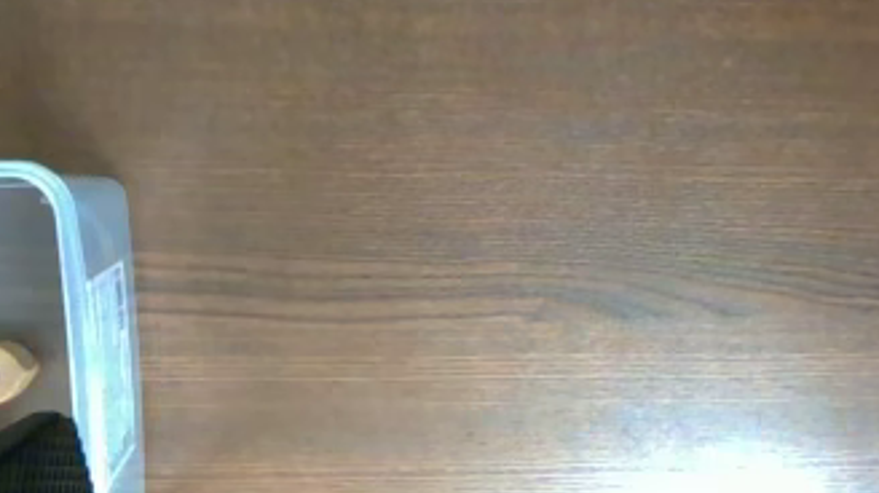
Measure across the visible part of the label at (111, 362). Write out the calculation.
Actual size ≈ 8.1 cm
Opposite edges: (107, 272), (117, 475)
Size in the image = sqrt((117 - 107)^2 + (475 - 272)^2) = 203 px
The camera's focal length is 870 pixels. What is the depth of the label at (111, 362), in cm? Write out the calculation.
Distance = focal length * actual size / size in the image = 870 * 8.1 / 203 = 34.7 cm
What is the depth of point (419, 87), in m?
0.40
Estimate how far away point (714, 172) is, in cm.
41.9
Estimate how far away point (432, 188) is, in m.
0.41
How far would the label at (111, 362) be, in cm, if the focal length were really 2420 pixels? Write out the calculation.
Distance = focal length * actual size / size in the image = 2420 * 8.1 / 203 = 96.6 cm
